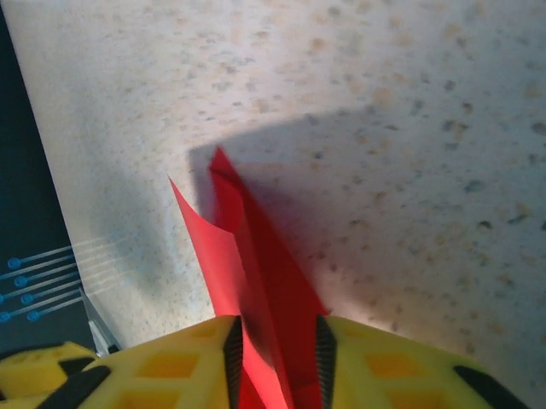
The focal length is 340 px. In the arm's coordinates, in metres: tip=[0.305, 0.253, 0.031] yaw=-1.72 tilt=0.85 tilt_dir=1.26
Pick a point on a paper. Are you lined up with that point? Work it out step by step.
Paper: at (256, 281)
Going straight down, the gripper lands at: (334, 297)
Offset right in the image ≈ -0.027 m
Offset up in the image ≈ -0.001 m
Image right, in the arm's axes = (cos(yaw), sin(yaw)) = (cos(-1.72), sin(-1.72)) = (-0.149, -0.989)
Image up, in the arm's axes = (-sin(yaw), cos(yaw)) = (0.989, -0.149)
Move = offset right × image right + offset up × image up = -0.027 × (-0.149, -0.989) + (-0.001) × (0.989, -0.149) = (0.003, 0.027) m
Goal = tip + move = (0.305, 0.253) + (0.003, 0.027) = (0.308, 0.280) m
Length of the move = √(0.003² + 0.027²) = 0.027 m
Lined up (within 0.02 m)? 0.027 ≥ 0.02, so no
